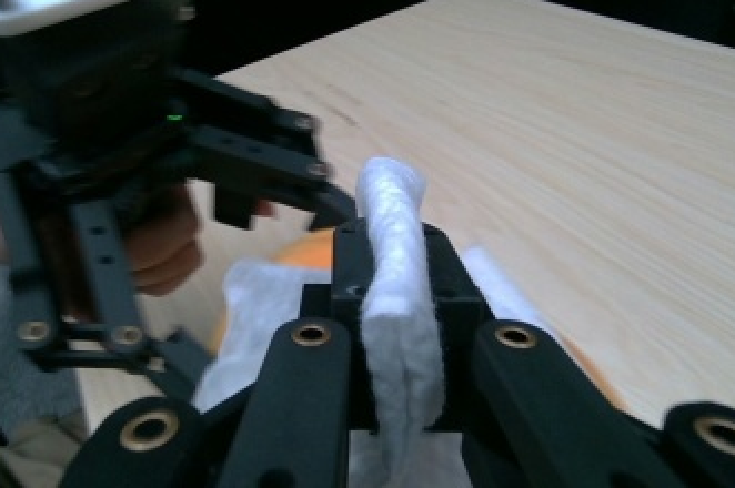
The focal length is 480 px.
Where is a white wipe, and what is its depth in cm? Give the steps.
Pixel: (398, 316)
Edges: (363, 324), (433, 316)
Size in pixels = √((433 − 363)² + (324 − 316)²) = 70 px
Actual size ≈ 1.1 cm
Depth = focal length × actual size ÷ size in pixels = 480 × 1.1 ÷ 70 = 7.5 cm
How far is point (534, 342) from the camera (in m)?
0.07
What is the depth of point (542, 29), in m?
0.53
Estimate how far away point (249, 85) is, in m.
0.52
